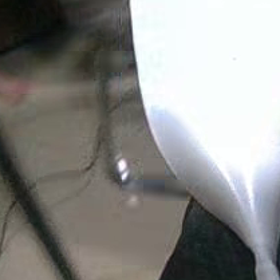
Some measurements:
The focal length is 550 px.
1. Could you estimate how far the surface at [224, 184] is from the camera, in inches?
Somewhere near 2.9 inches.
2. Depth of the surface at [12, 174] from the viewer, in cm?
I'd say 71.8 centimeters.
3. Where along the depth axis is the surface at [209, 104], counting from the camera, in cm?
Looks like 8.4 centimeters.
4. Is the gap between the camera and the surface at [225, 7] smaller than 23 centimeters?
Yes.
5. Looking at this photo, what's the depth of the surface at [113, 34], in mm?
866 millimeters or so.
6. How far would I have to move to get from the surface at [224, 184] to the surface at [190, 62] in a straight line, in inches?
Roughly 0.9 inches.
